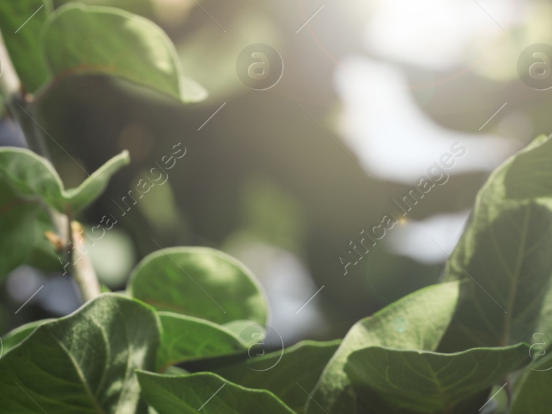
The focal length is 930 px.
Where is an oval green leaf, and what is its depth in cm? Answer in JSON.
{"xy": [514, 266], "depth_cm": 38.0}
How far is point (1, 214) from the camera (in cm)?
49.3
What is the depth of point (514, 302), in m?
0.380
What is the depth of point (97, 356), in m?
0.349
